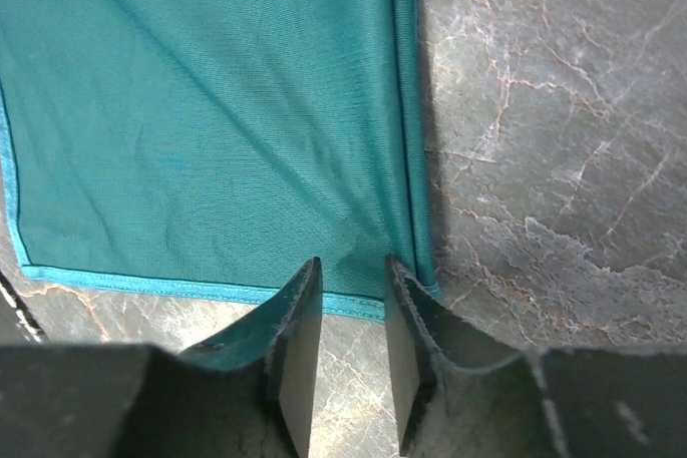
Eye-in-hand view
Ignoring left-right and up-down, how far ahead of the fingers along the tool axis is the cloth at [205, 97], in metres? 0.067 metres
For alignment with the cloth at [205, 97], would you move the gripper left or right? left
